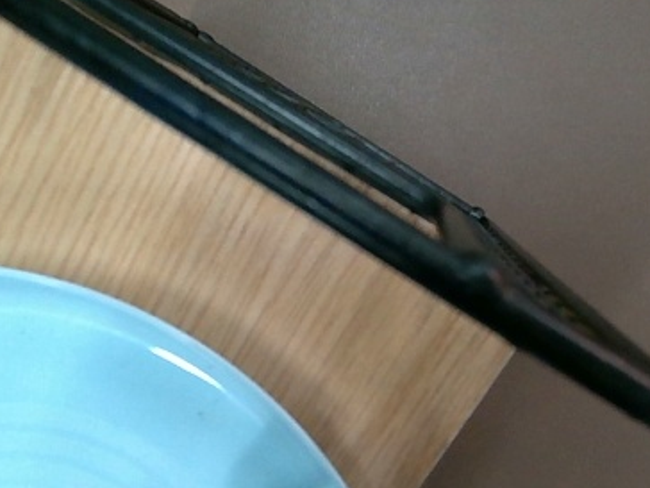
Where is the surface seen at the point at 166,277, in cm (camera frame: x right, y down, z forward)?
(-3.5, 0.8, 15.9)

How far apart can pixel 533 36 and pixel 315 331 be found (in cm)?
19.5

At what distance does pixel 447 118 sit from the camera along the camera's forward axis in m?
0.302

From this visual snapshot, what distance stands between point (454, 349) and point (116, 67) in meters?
0.101

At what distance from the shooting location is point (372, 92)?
305mm

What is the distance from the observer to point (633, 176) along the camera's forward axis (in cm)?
29.3

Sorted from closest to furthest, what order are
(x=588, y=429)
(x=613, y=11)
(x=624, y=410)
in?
(x=624, y=410) < (x=613, y=11) < (x=588, y=429)

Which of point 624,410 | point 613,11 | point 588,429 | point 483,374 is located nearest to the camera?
point 624,410

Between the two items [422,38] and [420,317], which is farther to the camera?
[422,38]

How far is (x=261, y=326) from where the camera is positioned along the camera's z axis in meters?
0.158

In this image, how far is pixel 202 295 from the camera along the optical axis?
0.520 feet

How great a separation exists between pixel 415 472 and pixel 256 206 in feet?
0.233

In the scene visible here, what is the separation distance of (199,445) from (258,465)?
1.4 centimetres

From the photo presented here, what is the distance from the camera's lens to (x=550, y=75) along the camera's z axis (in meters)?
0.294

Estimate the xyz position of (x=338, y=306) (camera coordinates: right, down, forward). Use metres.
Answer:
(0.003, 0.014, 0.155)

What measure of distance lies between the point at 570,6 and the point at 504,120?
0.173 ft

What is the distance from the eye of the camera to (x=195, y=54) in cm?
12.6

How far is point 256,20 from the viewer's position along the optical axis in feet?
1.010

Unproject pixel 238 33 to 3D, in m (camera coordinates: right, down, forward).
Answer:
(-0.036, -0.089, 0.310)

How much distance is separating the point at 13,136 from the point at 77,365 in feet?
0.169

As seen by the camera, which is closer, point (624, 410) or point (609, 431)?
point (624, 410)

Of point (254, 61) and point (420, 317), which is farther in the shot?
point (254, 61)

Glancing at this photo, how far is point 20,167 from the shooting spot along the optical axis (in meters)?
0.160
